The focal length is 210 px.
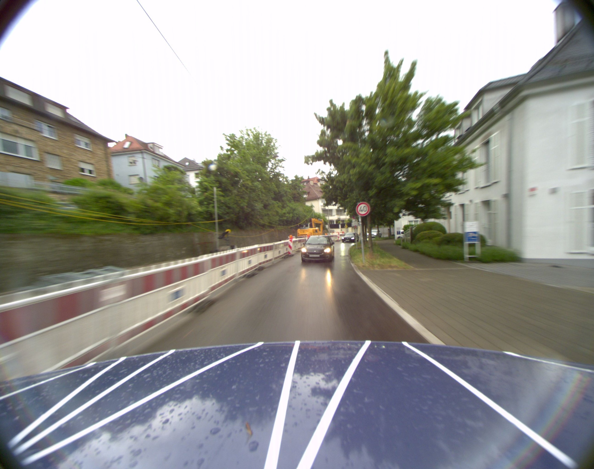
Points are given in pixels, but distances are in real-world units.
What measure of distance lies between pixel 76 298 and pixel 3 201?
9610 millimetres

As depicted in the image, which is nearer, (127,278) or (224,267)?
(224,267)

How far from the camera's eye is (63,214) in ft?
30.1

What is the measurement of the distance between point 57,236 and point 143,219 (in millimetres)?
4082

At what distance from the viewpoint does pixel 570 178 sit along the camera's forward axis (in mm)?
7333

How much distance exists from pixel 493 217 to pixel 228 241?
1779cm

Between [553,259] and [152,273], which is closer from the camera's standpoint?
[553,259]

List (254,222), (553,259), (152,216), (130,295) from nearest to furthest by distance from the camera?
(130,295) < (553,259) < (152,216) < (254,222)

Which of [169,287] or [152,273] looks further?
[152,273]

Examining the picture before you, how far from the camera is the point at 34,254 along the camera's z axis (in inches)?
308

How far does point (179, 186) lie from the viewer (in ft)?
50.6

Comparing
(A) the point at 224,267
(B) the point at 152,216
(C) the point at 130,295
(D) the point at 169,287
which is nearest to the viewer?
(C) the point at 130,295

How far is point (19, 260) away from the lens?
741 cm

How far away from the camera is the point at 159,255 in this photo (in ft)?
43.7

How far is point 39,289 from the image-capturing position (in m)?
7.37

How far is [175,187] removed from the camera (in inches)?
554

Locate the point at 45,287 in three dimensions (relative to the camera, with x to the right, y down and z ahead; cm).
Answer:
(-884, 177, 728)

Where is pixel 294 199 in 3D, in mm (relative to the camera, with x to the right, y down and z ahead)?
(-749, -8221, 45484)

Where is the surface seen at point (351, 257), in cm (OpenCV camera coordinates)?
(317, 122, 1247)

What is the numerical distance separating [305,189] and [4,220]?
44.6 m

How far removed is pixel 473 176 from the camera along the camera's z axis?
12.1 meters

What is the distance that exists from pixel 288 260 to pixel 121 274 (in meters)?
8.06

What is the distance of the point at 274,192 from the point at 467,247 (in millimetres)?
31351
